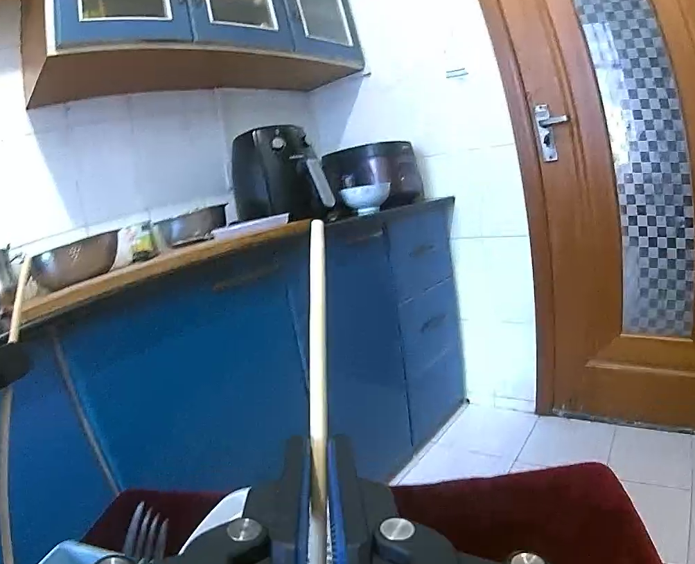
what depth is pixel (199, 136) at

Its depth is about 128.7 cm.

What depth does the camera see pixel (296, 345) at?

Estimated at 91.0 cm.

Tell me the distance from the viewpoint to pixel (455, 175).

141.8 cm.

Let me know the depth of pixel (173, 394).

67.5 cm.

